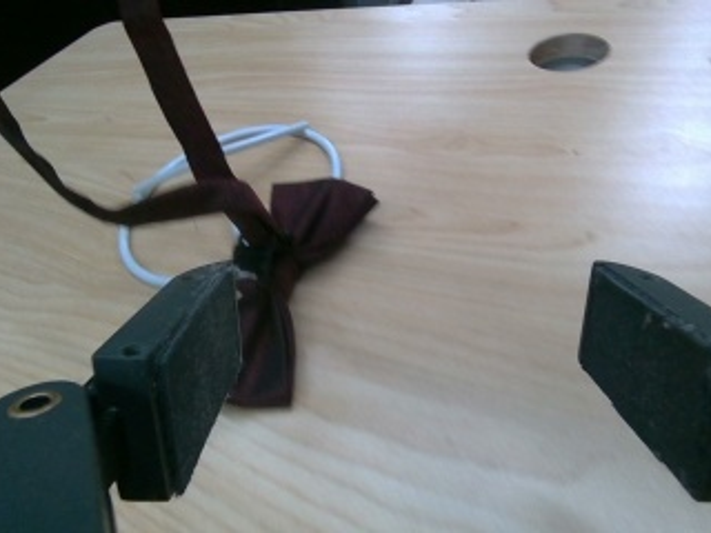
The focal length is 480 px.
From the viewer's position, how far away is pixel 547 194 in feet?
0.75

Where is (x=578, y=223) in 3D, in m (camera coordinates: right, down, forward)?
(0.100, -0.019, 0.213)

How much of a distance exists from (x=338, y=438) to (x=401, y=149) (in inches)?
6.67

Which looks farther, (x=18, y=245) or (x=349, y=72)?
(x=349, y=72)

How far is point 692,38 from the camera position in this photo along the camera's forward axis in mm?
281

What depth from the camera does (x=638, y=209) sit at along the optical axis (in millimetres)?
209

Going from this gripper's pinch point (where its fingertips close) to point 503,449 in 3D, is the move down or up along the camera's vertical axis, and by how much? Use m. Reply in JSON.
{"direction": "down", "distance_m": 0.055}

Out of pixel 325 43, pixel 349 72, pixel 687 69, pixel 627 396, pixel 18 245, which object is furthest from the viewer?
pixel 325 43

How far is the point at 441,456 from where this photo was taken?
0.16 m

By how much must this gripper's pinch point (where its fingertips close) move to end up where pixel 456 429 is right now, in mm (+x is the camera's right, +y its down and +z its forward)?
(23, 51, 56)

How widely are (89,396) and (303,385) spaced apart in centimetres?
13.4

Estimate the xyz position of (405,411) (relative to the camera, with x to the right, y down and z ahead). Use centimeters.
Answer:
(1.9, 5.4, 17.8)

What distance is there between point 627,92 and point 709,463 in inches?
9.95

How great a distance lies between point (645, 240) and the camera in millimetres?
198

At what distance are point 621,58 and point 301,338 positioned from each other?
0.831 ft

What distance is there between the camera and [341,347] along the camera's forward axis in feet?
0.67

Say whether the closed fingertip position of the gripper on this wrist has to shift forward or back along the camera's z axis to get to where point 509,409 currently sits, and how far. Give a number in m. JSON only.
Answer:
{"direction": "forward", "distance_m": 0.056}

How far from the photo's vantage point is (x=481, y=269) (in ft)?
0.69

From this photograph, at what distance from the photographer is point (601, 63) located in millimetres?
286

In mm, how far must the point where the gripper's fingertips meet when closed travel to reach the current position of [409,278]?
106

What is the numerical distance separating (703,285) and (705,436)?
0.459 feet

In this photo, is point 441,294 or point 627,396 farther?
point 441,294

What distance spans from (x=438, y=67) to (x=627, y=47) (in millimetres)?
118

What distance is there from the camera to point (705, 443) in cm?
6.8

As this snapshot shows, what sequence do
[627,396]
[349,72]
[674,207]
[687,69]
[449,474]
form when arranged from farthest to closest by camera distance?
[349,72] → [687,69] → [674,207] → [449,474] → [627,396]

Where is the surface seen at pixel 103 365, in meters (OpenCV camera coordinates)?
(-0.034, 0.013, 0.066)

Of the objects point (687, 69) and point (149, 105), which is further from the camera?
point (149, 105)
